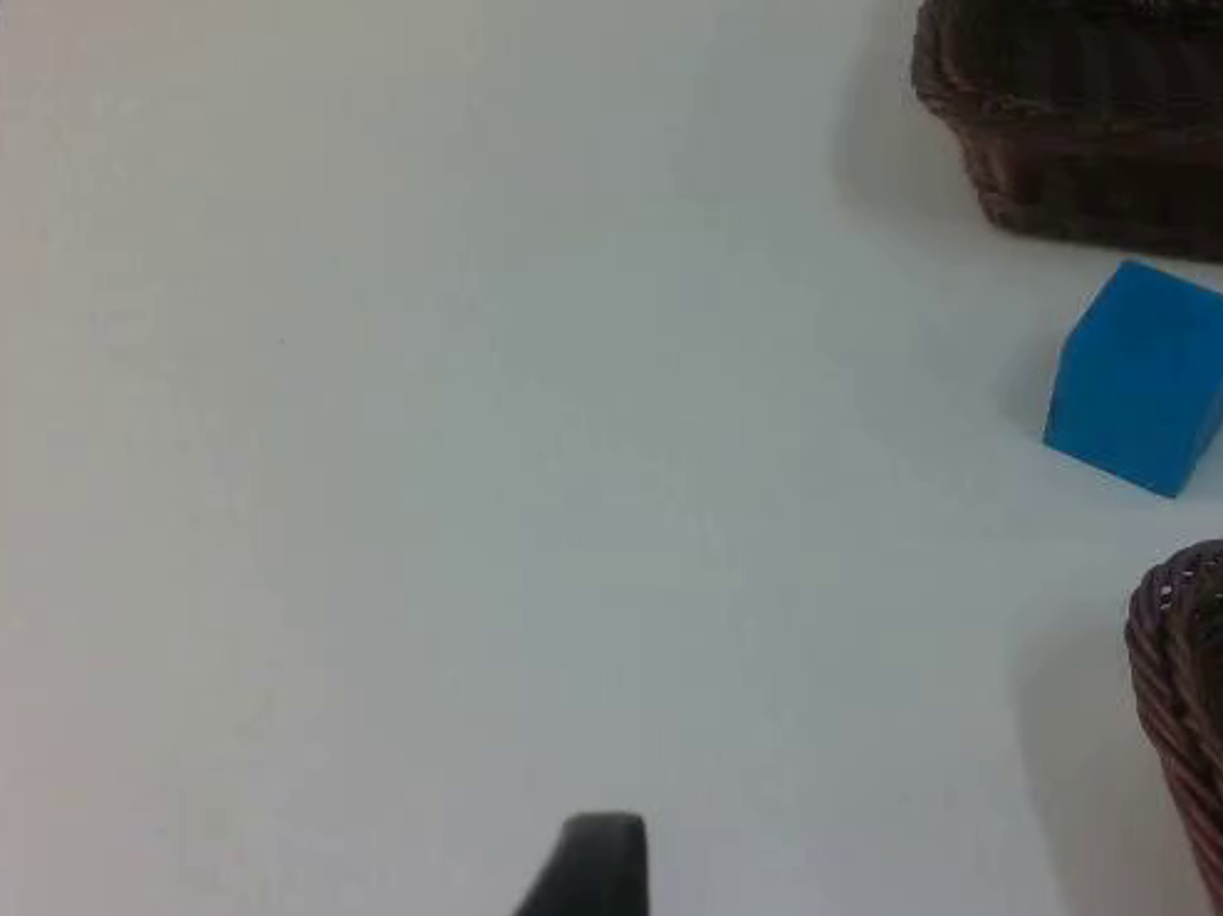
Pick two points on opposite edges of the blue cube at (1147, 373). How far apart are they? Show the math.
Actual span: about 6.7 cm
Edge pixels: (1107, 468), (1187, 282)
Apparent span = sqrt((1187 - 1107)^2 + (468 - 282)^2) = 202 px
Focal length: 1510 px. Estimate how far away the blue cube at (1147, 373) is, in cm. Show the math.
Depth = focal length * actual span / apparent span = 1510 * 6.7 / 202 = 50.1 cm
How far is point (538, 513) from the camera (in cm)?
51.3
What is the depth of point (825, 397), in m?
0.55
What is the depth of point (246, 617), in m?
0.49
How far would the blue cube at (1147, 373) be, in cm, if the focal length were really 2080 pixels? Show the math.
Depth = focal length * actual span / apparent span = 2080 * 6.7 / 202 = 69.0 cm
